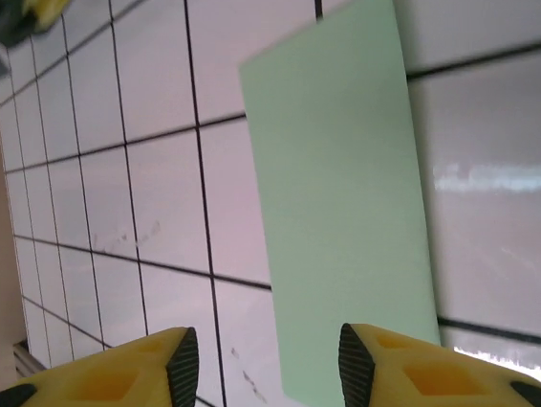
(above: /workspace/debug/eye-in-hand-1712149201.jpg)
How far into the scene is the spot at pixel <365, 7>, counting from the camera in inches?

6.4 in

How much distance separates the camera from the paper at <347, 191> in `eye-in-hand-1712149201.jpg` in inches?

7.0 in

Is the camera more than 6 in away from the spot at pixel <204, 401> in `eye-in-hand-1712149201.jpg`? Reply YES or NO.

YES

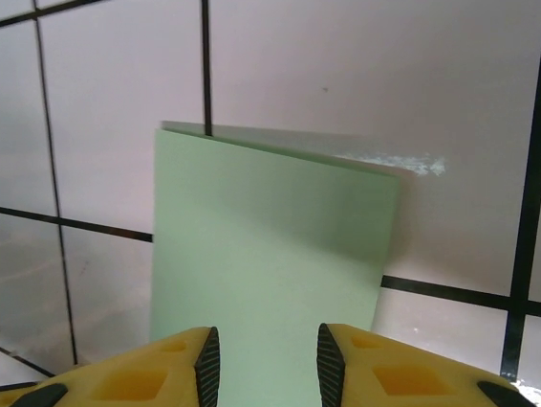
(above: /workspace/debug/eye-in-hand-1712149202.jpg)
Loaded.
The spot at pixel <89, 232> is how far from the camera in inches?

7.2 in

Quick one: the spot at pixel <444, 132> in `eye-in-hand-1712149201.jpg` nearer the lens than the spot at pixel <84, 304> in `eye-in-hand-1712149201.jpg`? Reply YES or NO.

YES

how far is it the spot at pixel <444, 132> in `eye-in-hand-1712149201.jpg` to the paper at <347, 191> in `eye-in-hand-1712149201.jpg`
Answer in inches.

2.0 in

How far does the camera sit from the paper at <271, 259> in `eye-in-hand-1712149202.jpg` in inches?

5.3 in

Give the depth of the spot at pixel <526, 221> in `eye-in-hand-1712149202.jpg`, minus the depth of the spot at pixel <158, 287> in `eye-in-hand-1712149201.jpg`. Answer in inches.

-8.2 in

